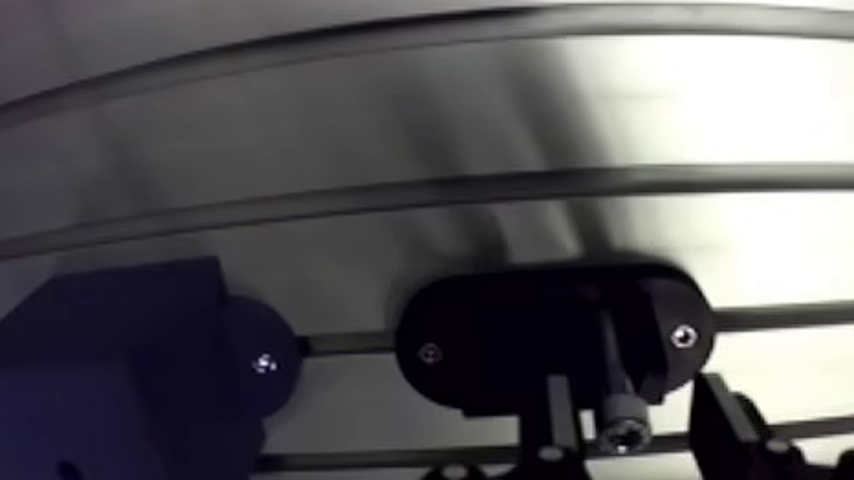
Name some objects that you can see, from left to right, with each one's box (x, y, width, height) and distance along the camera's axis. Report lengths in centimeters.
1. black oval mount: [396, 262, 319, 154], 22.2 cm
2. metal bolt: [599, 418, 53, 36], 18.5 cm
3. metal bolt: [671, 324, 27, 26], 22.4 cm

